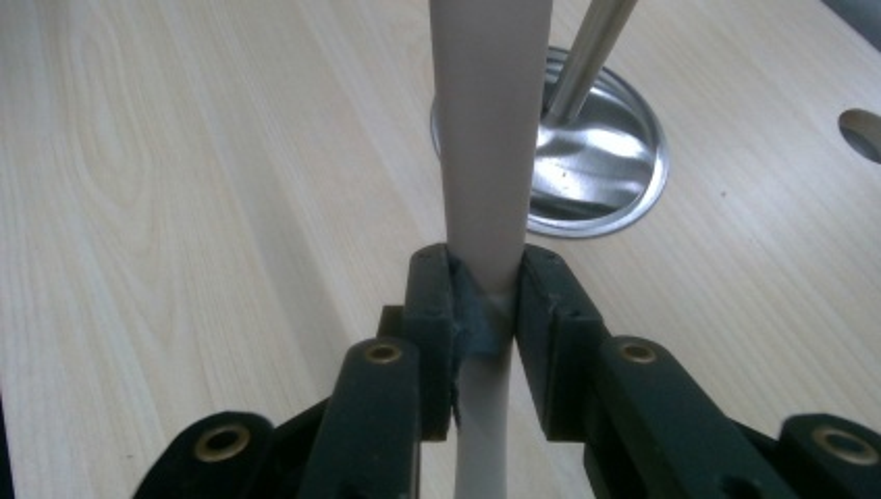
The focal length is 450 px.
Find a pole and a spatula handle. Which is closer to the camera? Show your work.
Pole: at (584, 57), depth: about 23.2 cm
Spatula handle: at (489, 134), depth: about 7.0 cm
Depths: 7.0 < 23.2
Answer: spatula handle
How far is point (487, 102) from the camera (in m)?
0.066
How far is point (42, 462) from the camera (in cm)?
17.8
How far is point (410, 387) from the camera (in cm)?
6.3
